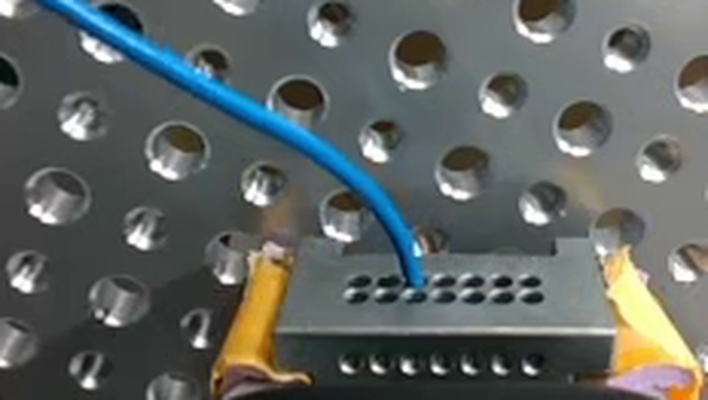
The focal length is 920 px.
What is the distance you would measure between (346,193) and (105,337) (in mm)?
47

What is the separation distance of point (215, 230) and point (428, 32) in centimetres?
4.7

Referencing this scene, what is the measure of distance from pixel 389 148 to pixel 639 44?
0.04 metres

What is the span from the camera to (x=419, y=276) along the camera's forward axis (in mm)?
119

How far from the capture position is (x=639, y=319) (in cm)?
11.6

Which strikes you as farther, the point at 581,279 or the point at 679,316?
the point at 679,316

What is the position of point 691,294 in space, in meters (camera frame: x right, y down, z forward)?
(0.058, 0.016, 0.155)

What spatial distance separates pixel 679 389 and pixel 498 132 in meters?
0.05

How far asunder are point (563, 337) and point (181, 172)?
0.07 meters

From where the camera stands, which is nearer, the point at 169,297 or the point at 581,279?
the point at 581,279

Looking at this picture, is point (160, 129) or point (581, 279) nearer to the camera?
point (581, 279)

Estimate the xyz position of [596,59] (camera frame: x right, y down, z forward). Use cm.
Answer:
(3.7, -2.2, 13.8)

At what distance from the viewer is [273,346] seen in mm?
114

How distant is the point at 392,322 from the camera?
0.11m

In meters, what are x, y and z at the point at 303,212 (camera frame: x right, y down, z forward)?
(-0.008, 0.002, 0.149)

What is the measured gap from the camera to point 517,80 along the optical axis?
0.14m

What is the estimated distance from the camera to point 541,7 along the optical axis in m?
0.14

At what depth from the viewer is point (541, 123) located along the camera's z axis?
0.14 metres

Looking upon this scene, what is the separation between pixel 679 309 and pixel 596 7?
5.6 centimetres

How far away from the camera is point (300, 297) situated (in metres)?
0.12

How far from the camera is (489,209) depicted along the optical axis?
0.15 m
